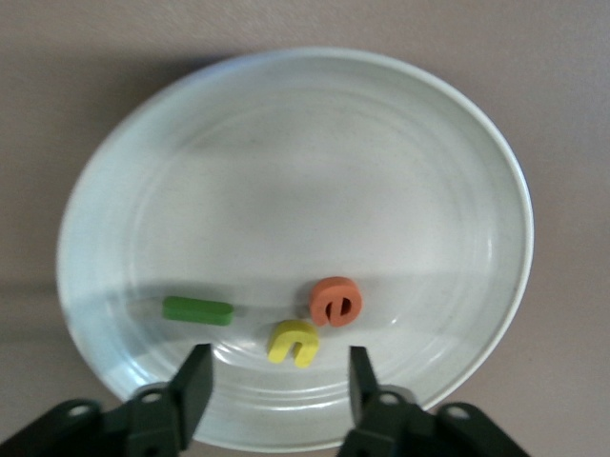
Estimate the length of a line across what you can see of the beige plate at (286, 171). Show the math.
True size: about 19.0 cm
Edge pixels: (71, 337), (515, 159)
Size in pixels = sqrt((515 - 71)^2 + (337 - 159)^2) = 478 px
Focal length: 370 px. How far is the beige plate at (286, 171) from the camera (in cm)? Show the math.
Distance = focal length * true size / size in pixels = 370 * 19.0 / 478 = 14.7 cm
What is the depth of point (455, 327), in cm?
19.1
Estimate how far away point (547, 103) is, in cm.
16.0
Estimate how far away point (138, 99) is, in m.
0.140
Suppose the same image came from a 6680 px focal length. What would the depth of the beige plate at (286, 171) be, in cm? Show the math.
Distance = focal length * true size / size in pixels = 6680 * 19.0 / 478 = 265.5 cm
